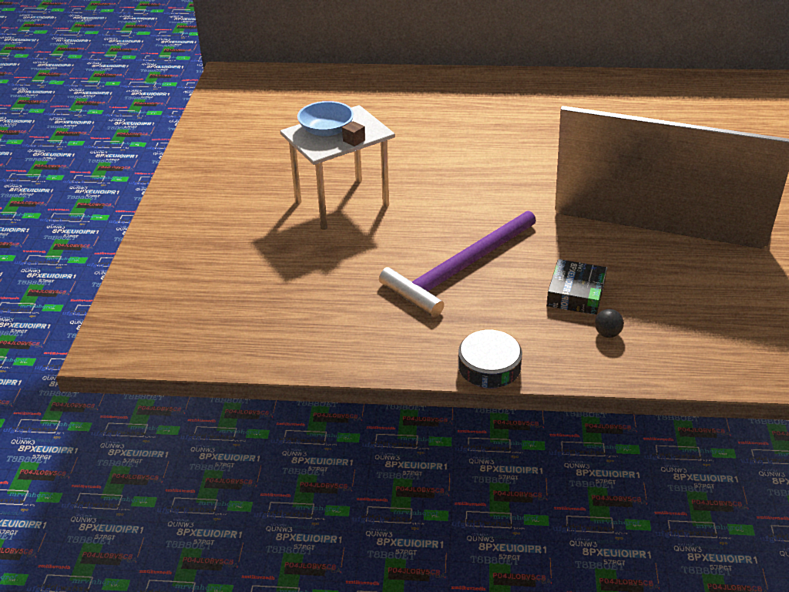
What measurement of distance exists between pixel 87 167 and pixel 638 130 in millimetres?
1953

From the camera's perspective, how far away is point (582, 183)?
158.9cm

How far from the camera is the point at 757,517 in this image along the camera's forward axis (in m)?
1.94

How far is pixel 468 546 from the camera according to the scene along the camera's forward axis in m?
1.90

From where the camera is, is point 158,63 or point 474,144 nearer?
point 474,144

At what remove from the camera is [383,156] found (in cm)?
162.1

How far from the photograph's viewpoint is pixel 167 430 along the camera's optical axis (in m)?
2.15

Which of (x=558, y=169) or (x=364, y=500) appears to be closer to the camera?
(x=558, y=169)

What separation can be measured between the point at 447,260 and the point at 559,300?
0.588ft

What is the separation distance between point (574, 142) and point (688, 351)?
0.36 meters

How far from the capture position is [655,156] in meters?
1.50

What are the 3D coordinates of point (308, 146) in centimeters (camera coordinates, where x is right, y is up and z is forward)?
(-13.3, 23.1, 157.3)

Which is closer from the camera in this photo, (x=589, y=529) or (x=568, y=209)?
(x=568, y=209)

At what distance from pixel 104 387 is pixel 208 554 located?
630 millimetres

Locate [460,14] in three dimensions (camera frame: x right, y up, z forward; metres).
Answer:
(0.130, 0.554, 2.001)

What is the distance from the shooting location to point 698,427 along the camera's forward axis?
2.12 m

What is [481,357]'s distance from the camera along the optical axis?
1.34 meters
